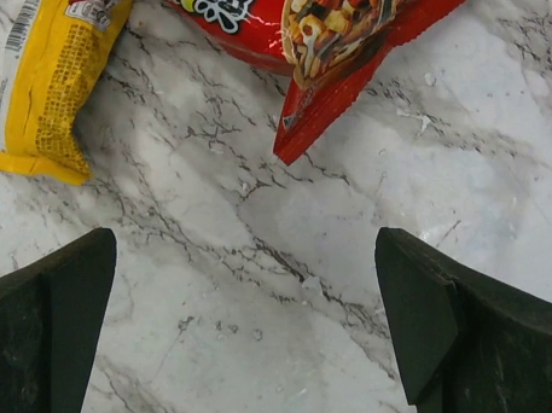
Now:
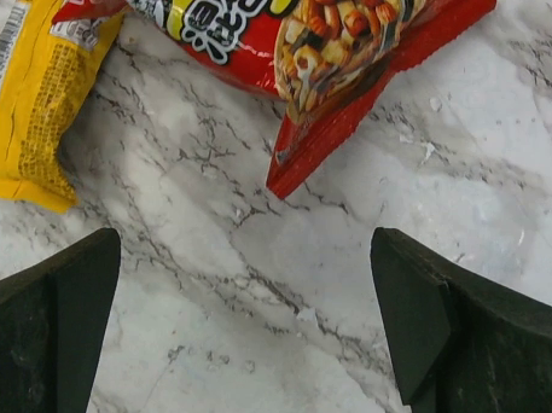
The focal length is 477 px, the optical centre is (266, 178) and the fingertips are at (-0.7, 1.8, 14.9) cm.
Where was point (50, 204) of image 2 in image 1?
[65, 178]
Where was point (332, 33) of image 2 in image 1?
[334, 3]
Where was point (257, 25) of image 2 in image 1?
out of view
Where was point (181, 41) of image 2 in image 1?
[194, 13]
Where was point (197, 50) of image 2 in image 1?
[209, 21]
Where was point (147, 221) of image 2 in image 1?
[157, 196]
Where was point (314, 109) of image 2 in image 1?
[318, 77]
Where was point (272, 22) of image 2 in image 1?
out of view
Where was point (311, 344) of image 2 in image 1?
[316, 311]
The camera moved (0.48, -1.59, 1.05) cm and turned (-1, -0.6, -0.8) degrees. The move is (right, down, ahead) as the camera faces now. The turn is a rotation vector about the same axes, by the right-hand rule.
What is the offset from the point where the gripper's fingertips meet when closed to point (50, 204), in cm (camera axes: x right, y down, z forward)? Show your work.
Same point in image 1: (65, 178)
Lens distortion: small
With the camera's turn undone = (65, 178) rotated by (1, 0.6, 0.8) degrees = (71, 167)
Parallax in y = 167 - 204 = -37 px
Pixels from centre = 167 - 178 = -11 px
Depth = (focal length × move down - pixels from centre × move ahead) / parallax = (477 × (-1.59) - (-11) × 1.05) / (-37) = (-758.43 - (-11.55)) / (-37) = -746.88 / (-37) = 20.2 cm
Right of the camera = (x - centre x) × depth / focal length = (50 - 266) × 20.2 / 477 = -9.1 cm
Down from the camera = (y - centre y) × depth / focal length = (204 - 178) × 20.2 / 477 = 1.1 cm
Offset = (right, down, depth) - fingertips = (-9.1, 1.1, 20.2) - (-0.7, 1.8, 14.9) = (-8.4, -0.7, 5.3) cm
Between the fingers? no
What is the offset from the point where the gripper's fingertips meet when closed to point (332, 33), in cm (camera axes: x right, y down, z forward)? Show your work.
Same point in image 1: (334, 3)
Lens distortion: small
With the camera's turn undone = (334, 3) rotated by (1, 0.6, 0.8) degrees = (342, -6)
Parallax in y = -6 - 33 = -39 px
Pixels from centre = -6 - 178 = -184 px
Depth = (focal length × move down - pixels from centre × move ahead) / parallax = (477 × (-1.59) - (-184) × 1.05) / (-39) = (-758.43 - (-193.2)) / (-39) = -565.23 / (-39) = 14.5 cm
Right of the camera = (x - centre x) × depth / focal length = (332 - 266) × 14.5 / 477 = 2.0 cm
Down from the camera = (y - centre y) × depth / focal length = (33 - 178) × 14.5 / 477 = -4.4 cm
Offset = (right, down, depth) - fingertips = (2.0, -4.4, 14.5) - (-0.7, 1.8, 14.9) = (2.7, -6.2, -0.4) cm
Between the fingers? no
